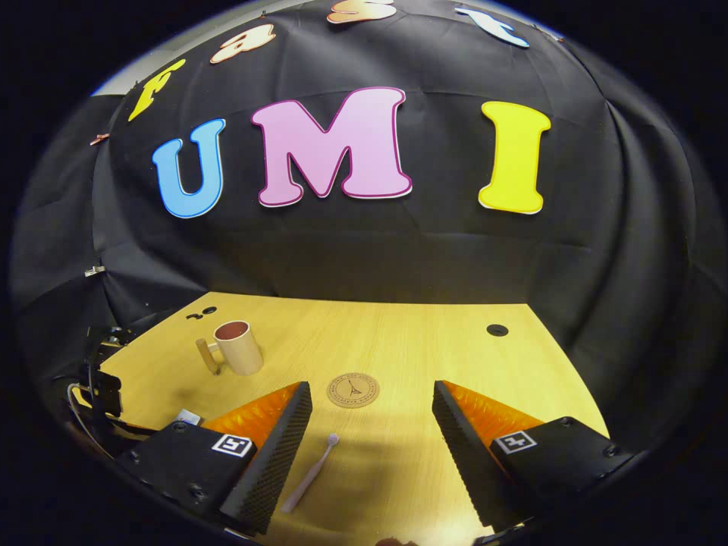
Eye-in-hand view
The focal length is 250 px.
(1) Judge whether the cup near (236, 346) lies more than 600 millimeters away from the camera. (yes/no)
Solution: No
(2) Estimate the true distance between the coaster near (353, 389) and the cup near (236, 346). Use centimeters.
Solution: 22.4 centimeters
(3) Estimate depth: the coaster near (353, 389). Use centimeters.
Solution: 36.9 centimeters
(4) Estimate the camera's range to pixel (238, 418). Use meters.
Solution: 0.088 meters
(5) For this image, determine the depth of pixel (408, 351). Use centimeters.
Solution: 45.9 centimeters
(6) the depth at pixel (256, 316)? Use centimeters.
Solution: 62.8 centimeters
